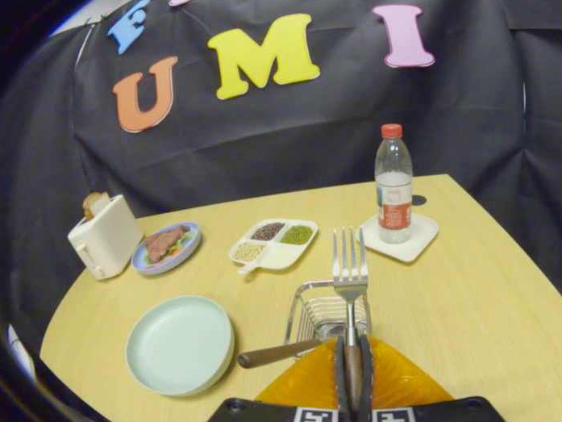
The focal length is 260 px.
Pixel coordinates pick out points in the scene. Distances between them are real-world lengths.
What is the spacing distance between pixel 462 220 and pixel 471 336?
11.36 inches

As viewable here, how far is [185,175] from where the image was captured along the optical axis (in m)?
0.92

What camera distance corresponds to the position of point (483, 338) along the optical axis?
0.20m

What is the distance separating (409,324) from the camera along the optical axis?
26.4 centimetres

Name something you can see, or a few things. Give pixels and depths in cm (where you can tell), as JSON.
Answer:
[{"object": "wire cutlery holder", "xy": [322, 312]}, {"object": "spoon", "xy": [276, 353]}, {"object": "white coaster", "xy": [403, 249], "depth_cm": 38.7}]

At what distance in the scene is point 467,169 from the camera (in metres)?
0.72

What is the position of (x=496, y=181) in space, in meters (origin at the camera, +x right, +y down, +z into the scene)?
(0.746, -0.142, 0.684)

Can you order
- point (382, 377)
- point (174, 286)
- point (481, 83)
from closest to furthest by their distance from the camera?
1. point (382, 377)
2. point (174, 286)
3. point (481, 83)

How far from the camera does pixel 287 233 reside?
527 millimetres

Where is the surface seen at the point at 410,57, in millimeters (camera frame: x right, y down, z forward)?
(351, -575, 609)

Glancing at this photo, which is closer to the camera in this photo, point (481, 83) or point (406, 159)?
point (406, 159)

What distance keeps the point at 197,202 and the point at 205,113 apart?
37.0 centimetres

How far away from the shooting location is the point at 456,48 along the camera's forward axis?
535 millimetres

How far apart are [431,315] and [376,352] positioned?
0.23 meters

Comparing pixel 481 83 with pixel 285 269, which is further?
pixel 481 83

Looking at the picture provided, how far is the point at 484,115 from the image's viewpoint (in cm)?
60.3

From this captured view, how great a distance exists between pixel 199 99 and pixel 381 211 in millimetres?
763

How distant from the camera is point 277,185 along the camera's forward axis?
2.947 ft
